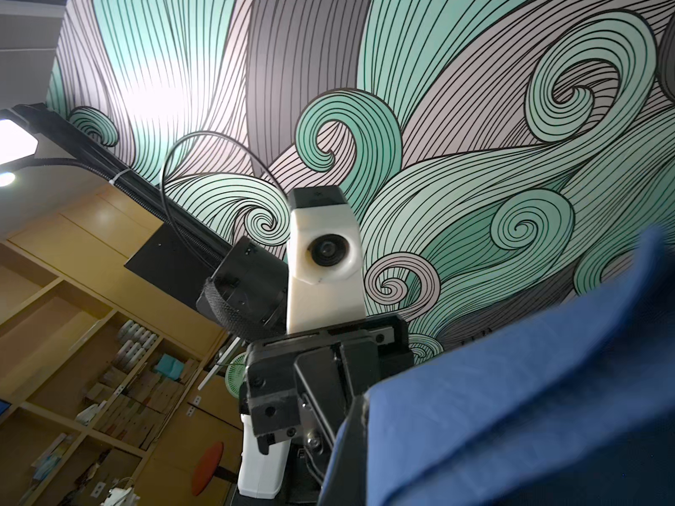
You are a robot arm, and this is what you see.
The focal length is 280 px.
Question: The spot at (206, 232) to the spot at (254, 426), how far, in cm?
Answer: 54.0 centimetres

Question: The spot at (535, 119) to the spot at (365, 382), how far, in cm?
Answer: 47.9 centimetres

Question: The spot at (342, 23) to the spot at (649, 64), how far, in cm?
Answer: 43.6 centimetres

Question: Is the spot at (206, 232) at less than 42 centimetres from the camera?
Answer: no

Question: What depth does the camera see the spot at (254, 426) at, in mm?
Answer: 173 millimetres

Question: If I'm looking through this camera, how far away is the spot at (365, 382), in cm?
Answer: 14.1 centimetres

